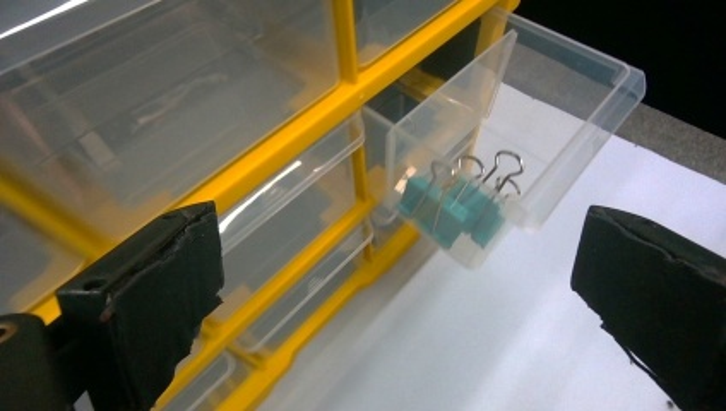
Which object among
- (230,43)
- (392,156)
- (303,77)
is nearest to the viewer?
(230,43)

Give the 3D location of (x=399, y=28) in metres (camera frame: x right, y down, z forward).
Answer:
(0.018, -0.086, 0.179)

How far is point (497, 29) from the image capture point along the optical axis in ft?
0.773

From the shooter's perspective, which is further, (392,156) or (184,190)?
(392,156)

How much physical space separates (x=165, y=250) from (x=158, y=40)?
0.073 meters

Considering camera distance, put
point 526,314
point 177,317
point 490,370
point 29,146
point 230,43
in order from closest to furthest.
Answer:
point 177,317 → point 29,146 → point 230,43 → point 490,370 → point 526,314

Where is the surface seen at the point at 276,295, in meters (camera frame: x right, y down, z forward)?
(-0.052, 0.054, 0.224)

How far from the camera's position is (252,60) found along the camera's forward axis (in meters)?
0.133

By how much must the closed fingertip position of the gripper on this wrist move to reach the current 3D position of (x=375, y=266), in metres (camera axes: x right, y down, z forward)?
(0.002, 0.046, 0.214)

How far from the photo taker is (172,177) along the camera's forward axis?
0.133 metres

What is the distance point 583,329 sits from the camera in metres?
0.314

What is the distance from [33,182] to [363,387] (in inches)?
10.37

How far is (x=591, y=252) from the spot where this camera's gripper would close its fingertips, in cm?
5.2

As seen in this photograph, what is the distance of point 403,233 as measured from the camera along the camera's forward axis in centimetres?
34.4

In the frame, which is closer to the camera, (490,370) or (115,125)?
(115,125)

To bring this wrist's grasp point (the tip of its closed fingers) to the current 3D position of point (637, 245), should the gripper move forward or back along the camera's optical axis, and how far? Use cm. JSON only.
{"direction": "back", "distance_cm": 4.2}

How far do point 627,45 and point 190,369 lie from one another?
1.340 m

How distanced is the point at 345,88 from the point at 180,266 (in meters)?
0.123

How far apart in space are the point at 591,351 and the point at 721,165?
113.4 centimetres

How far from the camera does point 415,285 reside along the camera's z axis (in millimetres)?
342

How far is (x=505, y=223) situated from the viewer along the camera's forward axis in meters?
0.194

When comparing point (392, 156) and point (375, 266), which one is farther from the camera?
point (375, 266)

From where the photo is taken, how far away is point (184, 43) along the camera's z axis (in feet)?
0.373

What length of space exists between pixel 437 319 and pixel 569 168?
19.7 cm

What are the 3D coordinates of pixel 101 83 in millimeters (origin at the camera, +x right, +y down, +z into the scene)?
(-73, -35, 103)

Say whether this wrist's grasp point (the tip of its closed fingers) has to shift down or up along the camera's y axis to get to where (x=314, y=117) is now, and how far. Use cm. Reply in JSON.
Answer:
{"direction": "up", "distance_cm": 4.7}

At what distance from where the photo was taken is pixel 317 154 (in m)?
0.175
